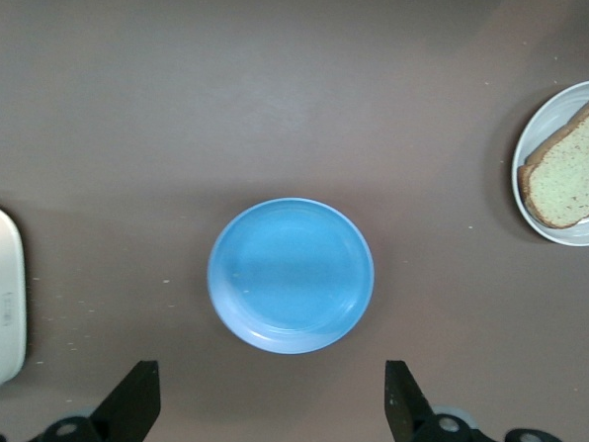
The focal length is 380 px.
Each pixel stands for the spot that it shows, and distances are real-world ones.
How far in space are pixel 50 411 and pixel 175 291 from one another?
9.48 inches

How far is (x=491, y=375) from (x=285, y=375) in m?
0.29

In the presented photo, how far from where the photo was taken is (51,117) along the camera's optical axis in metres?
0.43

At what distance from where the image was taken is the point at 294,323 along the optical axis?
0.49 meters

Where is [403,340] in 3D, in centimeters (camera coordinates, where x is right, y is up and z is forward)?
(14.7, -16.1, 51.1)

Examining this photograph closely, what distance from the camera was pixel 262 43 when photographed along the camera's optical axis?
16.96 inches

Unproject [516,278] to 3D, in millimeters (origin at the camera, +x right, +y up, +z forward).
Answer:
(294, -76, 501)

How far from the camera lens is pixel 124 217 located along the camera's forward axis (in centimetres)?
46.1

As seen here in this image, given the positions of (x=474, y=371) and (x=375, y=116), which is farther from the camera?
(x=474, y=371)

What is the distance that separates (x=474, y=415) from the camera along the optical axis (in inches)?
21.23

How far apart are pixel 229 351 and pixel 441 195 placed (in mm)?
337

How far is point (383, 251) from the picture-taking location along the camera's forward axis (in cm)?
48.5

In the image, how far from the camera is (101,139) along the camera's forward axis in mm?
442

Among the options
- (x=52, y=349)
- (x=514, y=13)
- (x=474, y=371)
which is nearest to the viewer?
(x=514, y=13)

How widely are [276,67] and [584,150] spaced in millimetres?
377

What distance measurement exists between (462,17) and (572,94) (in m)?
0.16

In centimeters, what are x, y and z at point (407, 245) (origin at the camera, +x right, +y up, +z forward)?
(14.4, -3.1, 48.5)

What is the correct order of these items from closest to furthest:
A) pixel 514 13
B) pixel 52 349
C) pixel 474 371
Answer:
pixel 514 13
pixel 52 349
pixel 474 371

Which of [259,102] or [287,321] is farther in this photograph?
[287,321]

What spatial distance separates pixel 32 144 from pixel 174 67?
0.613 feet

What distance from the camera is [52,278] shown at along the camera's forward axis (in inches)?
18.49

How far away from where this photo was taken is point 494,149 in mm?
466
